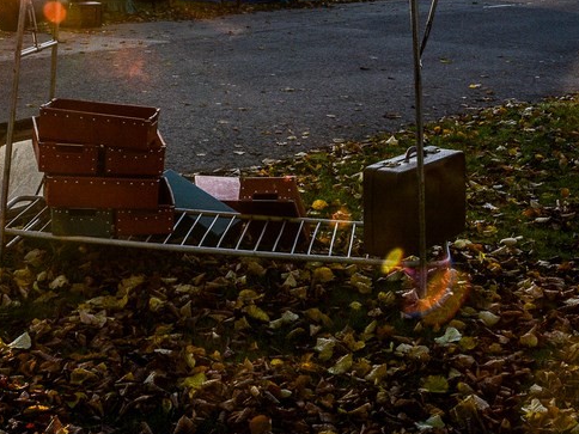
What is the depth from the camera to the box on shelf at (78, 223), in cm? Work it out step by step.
Edge pixels: (50, 222), (113, 224)
Real size parallel to the image plane: about 39.2 cm
Size in the image = sqrt((113 - 50)^2 + (224 - 222)^2) = 63 px
Focal length: about 910 px
Distance = focal length * real size / size in the image = 910 * 39.2 / 63 = 566.2 cm
